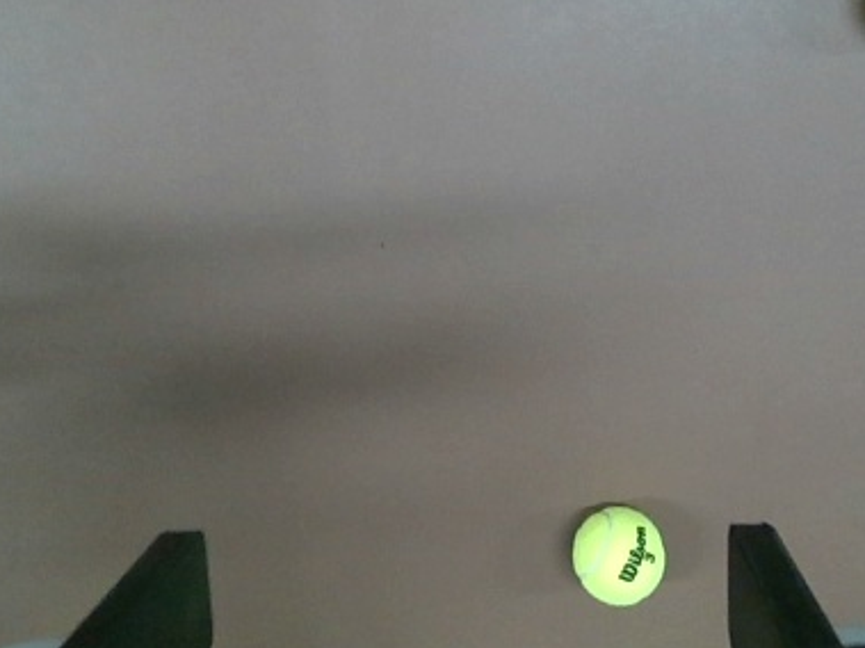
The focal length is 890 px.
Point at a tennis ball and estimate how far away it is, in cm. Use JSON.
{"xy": [615, 553], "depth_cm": 63.3}
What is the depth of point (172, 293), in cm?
66.1
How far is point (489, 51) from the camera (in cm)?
62.9
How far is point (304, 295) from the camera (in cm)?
66.0
